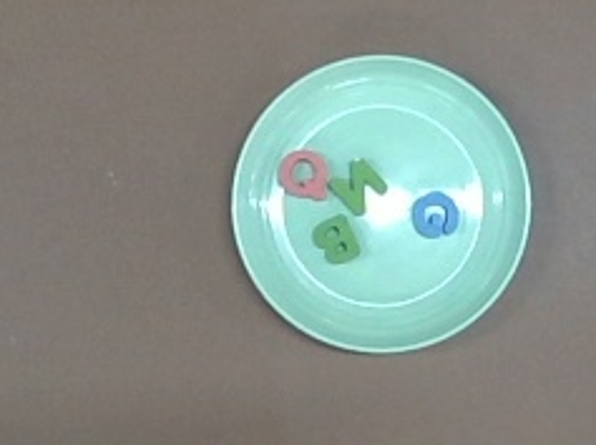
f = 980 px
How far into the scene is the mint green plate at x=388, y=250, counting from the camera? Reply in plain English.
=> 0.661 m, roughly.
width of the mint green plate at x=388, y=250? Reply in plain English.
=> Just about 0.198 m.
